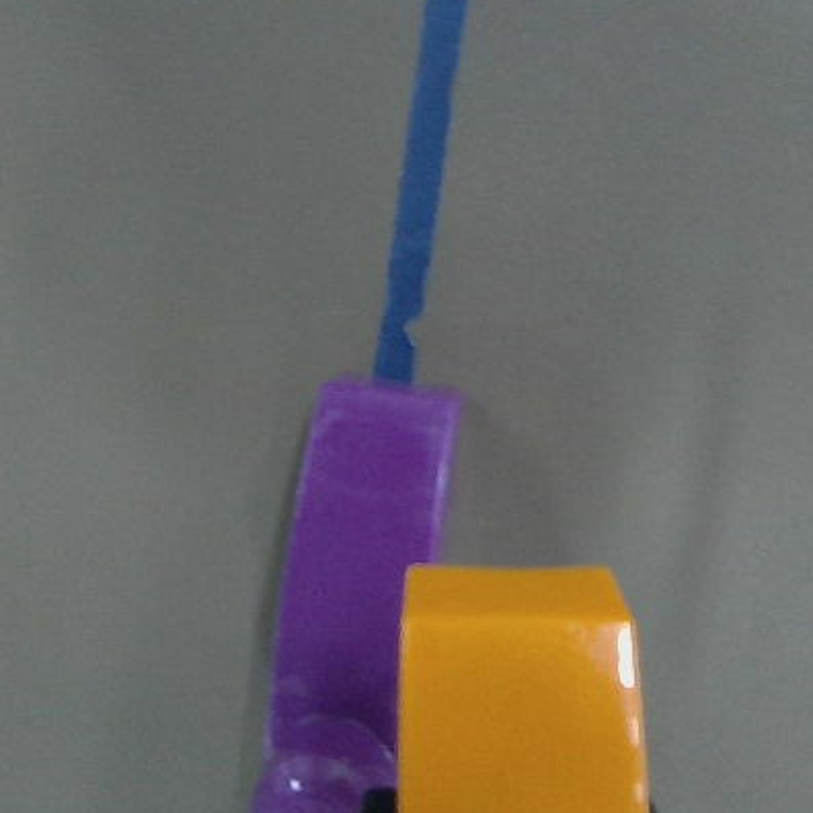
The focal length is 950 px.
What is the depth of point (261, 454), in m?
0.23
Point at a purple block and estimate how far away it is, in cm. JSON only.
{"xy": [374, 481], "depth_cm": 20.2}
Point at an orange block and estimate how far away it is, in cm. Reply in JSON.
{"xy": [520, 672], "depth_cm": 12.4}
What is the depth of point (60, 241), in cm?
23.8
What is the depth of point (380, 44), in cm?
22.7
